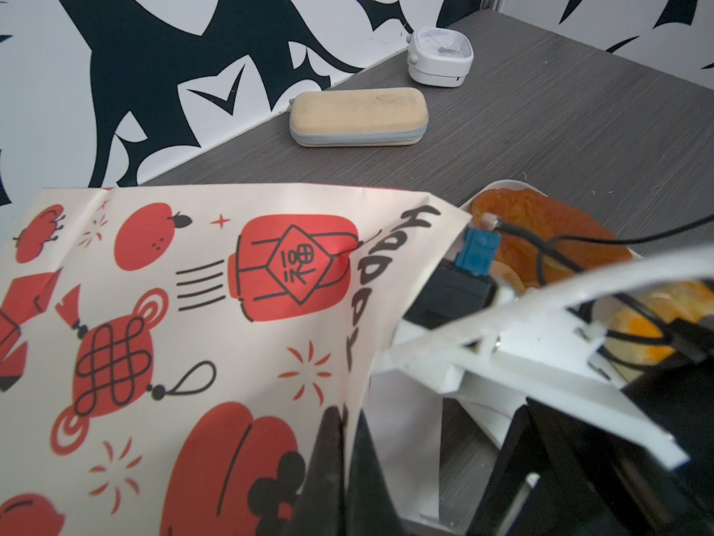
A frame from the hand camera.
Guess how far the surface at 188,49 is from the lens.
Roughly 347 mm.

what depth is the surface at 461,447 at
Roughly 232 mm.

So how far away from us is the surface at 218,253 in this picture?
Roughly 160 mm.

